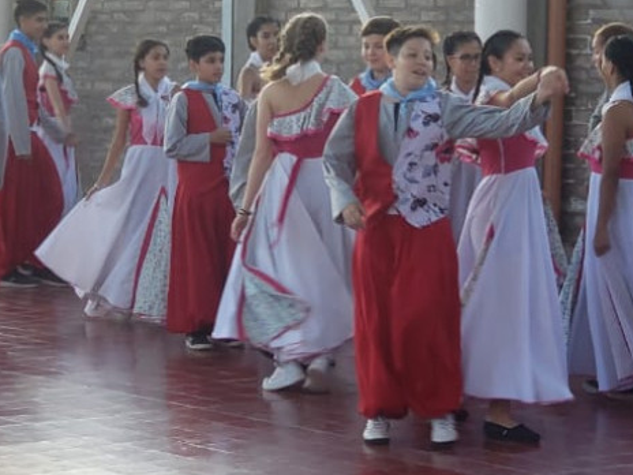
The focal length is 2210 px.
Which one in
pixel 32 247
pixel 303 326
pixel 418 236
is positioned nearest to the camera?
pixel 418 236

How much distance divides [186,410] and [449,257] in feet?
5.27

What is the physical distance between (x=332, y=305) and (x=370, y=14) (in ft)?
16.2

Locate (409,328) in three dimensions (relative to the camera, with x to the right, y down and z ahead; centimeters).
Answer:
(36, 35, 847)

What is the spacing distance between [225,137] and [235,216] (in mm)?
458

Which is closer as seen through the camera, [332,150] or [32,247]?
[332,150]

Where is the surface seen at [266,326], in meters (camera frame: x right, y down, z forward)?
(-0.23, 0.41, 10.20)

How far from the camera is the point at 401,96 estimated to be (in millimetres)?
8569

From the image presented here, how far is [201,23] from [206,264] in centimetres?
666

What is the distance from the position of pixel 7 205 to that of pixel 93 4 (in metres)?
3.47

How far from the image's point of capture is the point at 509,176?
9082 millimetres

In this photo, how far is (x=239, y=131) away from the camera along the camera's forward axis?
11.5 metres

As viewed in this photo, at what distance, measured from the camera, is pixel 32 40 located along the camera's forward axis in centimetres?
1379

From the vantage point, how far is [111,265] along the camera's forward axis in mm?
12533

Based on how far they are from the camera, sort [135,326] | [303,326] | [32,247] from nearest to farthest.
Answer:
[303,326], [135,326], [32,247]

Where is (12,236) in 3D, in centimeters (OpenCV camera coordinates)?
(-198, 0, 1441)

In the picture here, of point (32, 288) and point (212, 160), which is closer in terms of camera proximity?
point (212, 160)

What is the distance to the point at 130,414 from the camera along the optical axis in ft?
30.8

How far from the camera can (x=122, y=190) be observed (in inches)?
496

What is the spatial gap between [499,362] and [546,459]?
0.47 m

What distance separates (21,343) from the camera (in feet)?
38.0

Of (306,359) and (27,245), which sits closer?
(306,359)

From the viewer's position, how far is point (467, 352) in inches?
346
